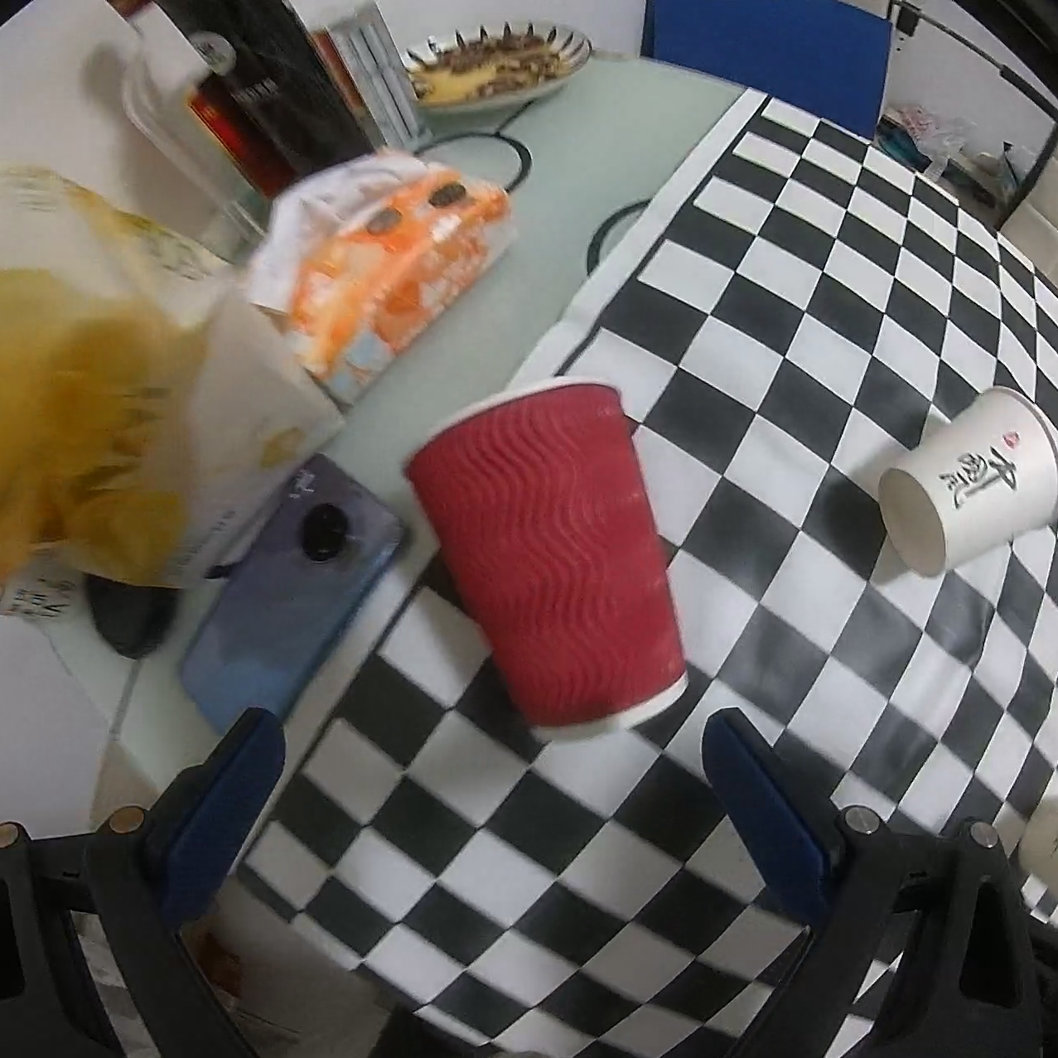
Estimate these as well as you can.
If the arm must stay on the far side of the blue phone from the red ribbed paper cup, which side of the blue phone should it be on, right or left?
left
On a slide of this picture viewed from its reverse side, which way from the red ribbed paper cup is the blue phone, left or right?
right
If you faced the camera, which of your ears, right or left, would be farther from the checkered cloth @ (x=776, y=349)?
right
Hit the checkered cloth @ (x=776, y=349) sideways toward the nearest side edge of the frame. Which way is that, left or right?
right
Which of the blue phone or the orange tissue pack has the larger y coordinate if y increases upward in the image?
the orange tissue pack
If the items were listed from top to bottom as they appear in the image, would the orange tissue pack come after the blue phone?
no
